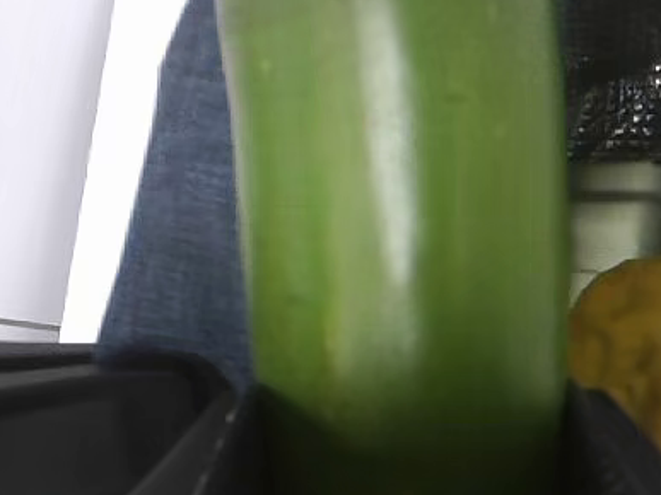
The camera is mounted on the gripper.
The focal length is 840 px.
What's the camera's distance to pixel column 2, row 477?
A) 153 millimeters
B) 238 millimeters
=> A
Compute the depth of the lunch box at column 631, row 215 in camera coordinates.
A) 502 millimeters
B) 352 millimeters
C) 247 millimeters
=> C
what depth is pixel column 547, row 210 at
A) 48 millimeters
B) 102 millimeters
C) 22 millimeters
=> B
